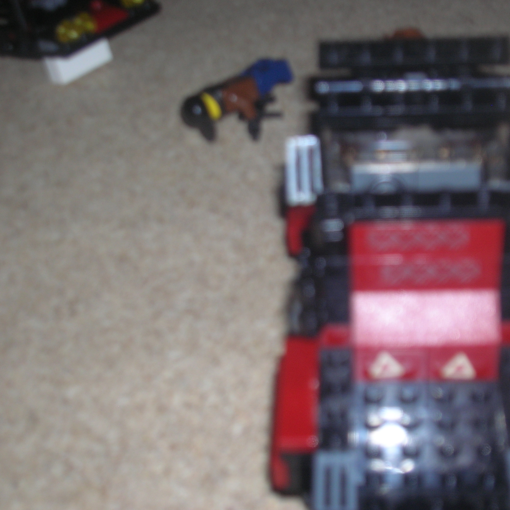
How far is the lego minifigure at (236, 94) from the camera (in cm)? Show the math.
Edges: (184, 121), (289, 66)
Actual size ≈ 4.1 cm
Size in the image = √((289 - 184)² + (121 - 66)²) = 119 px
Focal length ≈ 1060 px
Distance from the camera = focal length · actual size / size in the image = 1060 · 4.1 / 119 = 36.5 cm
